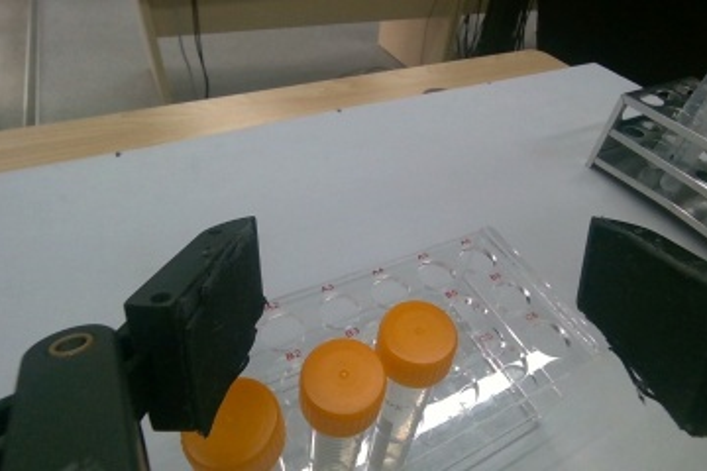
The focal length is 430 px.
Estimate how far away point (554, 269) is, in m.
0.300
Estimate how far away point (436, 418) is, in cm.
14.9
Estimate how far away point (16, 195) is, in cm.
29.8
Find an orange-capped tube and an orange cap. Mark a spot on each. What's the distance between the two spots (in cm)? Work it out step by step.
Orange-capped tube: pixel (242, 411), depth ≈ 8.1 cm
Orange cap: pixel (419, 332), depth ≈ 11.0 cm
Gap in the image plane ≈ 3.8 cm
Depth gap = 11.0 - 8.1 = 2.9 cm
Total distance = √(gap in the image plane² + depth gap²) = √(3.8² + 2.9²) = 4.8 cm
